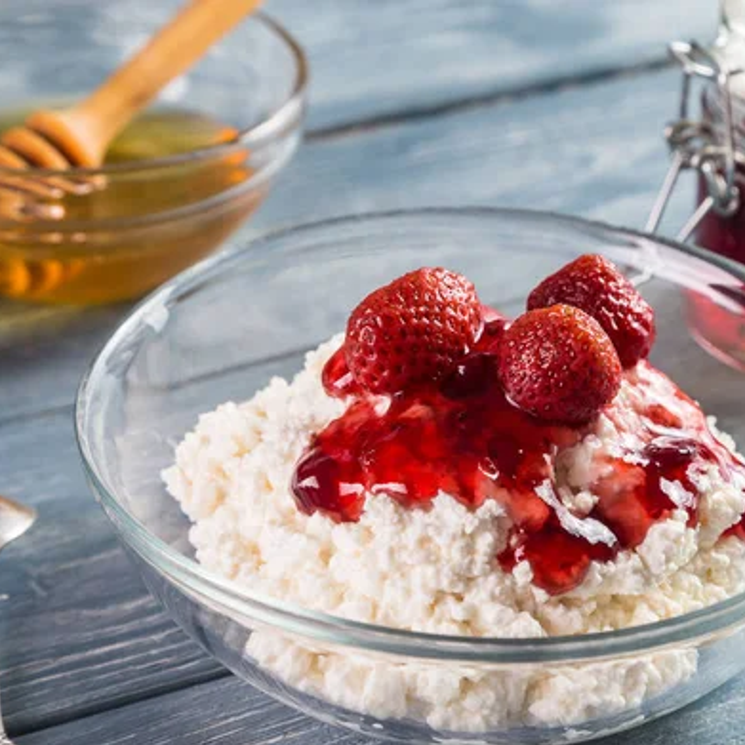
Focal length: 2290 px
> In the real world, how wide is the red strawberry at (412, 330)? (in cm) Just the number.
3.0
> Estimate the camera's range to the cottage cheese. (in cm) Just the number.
44.2
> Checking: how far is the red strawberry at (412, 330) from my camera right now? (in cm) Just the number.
45.8
